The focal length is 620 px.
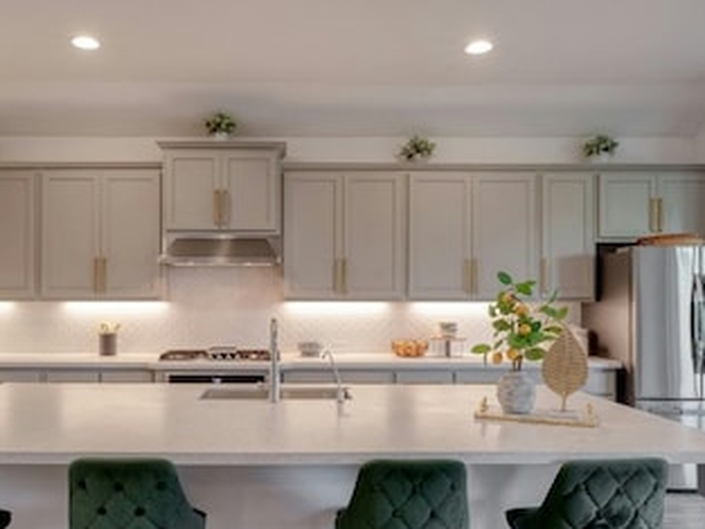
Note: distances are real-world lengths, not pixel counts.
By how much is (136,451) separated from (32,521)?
0.94m

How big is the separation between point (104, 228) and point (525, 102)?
3.45 m

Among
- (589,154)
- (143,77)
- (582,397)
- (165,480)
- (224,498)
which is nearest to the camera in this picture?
(165,480)

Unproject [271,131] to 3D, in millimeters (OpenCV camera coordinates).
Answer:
(-700, -1086, 5147)

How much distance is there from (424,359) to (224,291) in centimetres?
171

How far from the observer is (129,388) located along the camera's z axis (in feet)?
9.70

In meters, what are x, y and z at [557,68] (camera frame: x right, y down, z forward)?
(1.40, -1.36, 4.62)

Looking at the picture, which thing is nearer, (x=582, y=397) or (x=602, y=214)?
(x=582, y=397)

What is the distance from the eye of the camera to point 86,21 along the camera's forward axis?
352cm

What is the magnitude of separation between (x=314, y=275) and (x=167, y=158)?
1453 mm

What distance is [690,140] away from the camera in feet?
18.3

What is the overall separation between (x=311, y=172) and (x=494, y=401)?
2.80m

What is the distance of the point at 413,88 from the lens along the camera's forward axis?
4.93m

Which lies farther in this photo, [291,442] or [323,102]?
[323,102]

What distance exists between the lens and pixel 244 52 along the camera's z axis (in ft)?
13.4

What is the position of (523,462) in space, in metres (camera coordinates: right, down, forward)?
(0.51, 0.61, 1.94)

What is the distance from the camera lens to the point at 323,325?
203 inches

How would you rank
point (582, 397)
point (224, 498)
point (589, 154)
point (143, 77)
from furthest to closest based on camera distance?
point (589, 154)
point (143, 77)
point (582, 397)
point (224, 498)

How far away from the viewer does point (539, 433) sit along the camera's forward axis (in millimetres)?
2168

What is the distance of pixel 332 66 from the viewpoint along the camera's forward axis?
4.39 meters

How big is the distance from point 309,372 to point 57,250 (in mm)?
2205

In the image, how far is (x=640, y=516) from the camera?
6.40 feet
